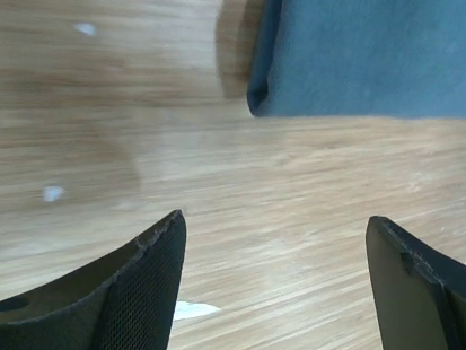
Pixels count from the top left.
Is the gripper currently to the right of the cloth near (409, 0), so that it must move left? no
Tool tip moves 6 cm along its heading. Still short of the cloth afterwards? yes
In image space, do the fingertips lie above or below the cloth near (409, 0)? below
